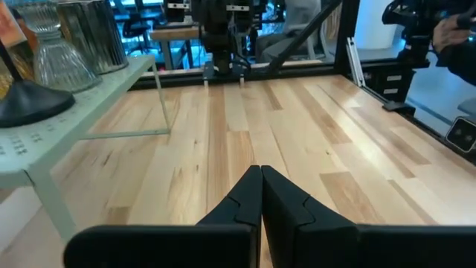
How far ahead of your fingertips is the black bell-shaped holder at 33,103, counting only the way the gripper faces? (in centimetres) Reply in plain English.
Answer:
Depth-wise, along the approach, the black bell-shaped holder at 33,103 lies in front of the fingers by 10.5 centimetres.
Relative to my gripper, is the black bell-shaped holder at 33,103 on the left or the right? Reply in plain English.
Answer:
To bring the tool in line with the black bell-shaped holder at 33,103, nudge it left.
